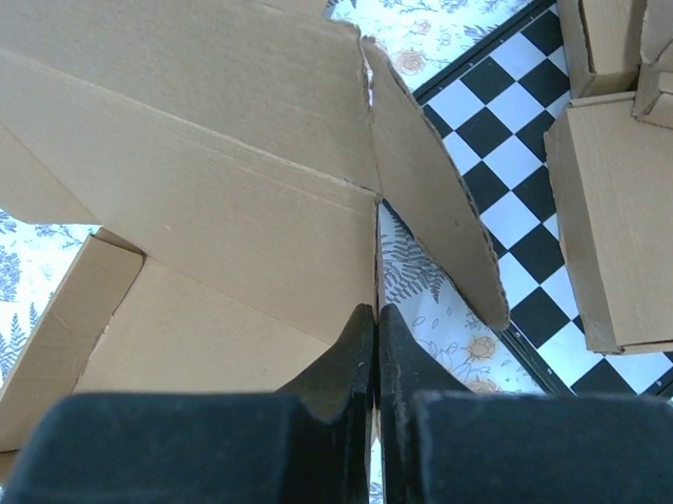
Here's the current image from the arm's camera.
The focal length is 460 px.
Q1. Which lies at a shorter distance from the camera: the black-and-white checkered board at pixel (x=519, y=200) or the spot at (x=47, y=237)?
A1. the black-and-white checkered board at pixel (x=519, y=200)

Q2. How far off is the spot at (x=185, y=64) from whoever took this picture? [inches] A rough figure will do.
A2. 5 inches

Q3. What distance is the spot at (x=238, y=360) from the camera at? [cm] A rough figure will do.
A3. 39 centimeters

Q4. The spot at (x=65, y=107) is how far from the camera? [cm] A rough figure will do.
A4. 21 centimeters

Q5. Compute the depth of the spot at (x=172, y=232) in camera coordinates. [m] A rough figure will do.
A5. 0.30 meters

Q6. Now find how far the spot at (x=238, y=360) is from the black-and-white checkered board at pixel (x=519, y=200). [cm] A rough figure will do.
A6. 27 centimeters

